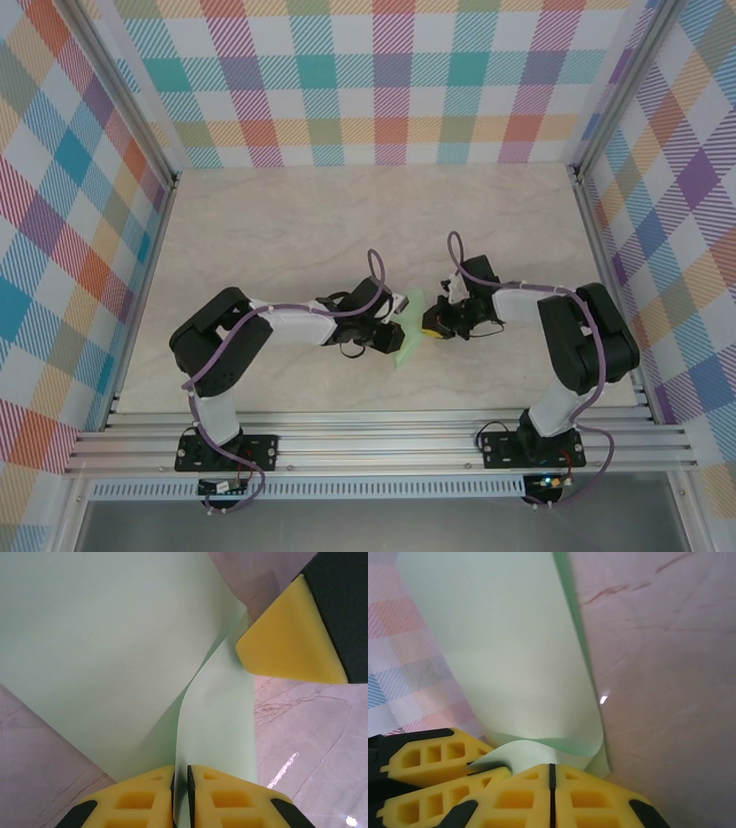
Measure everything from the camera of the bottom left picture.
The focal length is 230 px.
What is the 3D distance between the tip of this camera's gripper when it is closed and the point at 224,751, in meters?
0.024

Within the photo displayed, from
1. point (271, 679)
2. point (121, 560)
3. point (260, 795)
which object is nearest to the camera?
point (260, 795)

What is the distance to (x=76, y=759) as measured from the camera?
0.079 metres

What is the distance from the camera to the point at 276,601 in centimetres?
7.0

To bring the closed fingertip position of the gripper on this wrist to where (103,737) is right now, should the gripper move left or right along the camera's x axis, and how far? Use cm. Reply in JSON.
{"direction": "left", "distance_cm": 2.9}

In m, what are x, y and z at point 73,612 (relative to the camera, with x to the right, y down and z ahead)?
(-0.038, -0.028, 0.079)

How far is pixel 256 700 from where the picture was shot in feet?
0.371

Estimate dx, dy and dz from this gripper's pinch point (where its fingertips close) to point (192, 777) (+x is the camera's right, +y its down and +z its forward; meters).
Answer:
(0.003, -0.006, -0.016)

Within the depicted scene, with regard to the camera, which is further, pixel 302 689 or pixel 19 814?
pixel 302 689

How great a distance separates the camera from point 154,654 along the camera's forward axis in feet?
0.300

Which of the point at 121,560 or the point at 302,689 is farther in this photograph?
the point at 302,689

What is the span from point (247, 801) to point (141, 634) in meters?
0.069

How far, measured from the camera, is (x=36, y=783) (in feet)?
0.241

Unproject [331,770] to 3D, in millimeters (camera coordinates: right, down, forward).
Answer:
(93, 49, 138)

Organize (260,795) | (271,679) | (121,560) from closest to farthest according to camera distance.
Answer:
(260,795) < (121,560) < (271,679)

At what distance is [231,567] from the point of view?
108 millimetres

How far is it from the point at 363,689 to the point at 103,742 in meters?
0.170

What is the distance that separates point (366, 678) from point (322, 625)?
0.061 feet

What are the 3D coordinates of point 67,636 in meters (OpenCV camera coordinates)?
(-0.039, -0.019, 0.078)

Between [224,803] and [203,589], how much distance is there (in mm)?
87

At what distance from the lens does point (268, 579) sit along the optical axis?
11.8 cm

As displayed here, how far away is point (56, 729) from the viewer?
76 millimetres

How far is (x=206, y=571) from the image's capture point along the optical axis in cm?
10.2

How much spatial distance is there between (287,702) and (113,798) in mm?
100

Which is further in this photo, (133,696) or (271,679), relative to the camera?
(271,679)

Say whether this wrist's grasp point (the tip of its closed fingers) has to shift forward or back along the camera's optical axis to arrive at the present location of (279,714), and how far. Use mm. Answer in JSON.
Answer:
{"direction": "forward", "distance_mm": 27}
